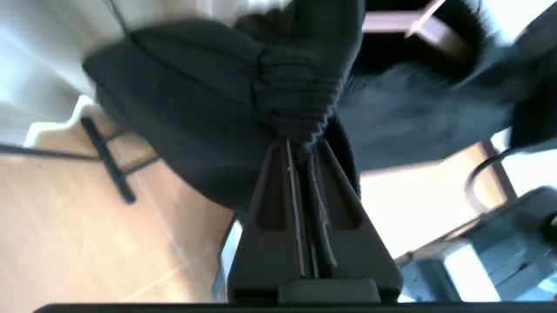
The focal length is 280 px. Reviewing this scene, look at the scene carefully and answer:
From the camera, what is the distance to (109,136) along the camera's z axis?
3.923 ft

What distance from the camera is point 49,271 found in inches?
44.25

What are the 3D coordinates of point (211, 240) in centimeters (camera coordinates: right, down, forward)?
(-28.9, 36.8, 126.4)

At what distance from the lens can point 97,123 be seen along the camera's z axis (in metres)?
1.188

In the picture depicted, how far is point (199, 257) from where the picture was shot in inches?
48.88

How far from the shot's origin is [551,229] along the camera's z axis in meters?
0.464

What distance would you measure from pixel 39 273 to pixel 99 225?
27.6 centimetres

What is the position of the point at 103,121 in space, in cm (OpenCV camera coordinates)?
(-73.0, -15.9, 118.3)

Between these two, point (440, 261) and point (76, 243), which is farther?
point (76, 243)

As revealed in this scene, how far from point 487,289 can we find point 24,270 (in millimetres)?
1509

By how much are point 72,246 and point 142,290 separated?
339 millimetres

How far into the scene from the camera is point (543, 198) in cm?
47.5

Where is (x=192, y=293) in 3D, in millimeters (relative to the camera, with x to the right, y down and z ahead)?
(-359, 586, 1216)

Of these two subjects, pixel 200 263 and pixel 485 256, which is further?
pixel 200 263

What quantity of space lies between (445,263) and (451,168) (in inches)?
53.94

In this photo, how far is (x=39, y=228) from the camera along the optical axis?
113.8cm

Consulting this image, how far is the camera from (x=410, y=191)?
151.6 cm

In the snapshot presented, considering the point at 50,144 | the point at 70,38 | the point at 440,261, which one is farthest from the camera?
the point at 50,144

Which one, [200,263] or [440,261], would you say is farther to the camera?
[200,263]

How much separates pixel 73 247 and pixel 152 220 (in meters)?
0.323

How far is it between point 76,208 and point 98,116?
0.396 m

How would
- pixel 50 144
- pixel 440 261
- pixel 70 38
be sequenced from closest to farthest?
pixel 440 261
pixel 70 38
pixel 50 144

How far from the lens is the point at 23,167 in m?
1.143
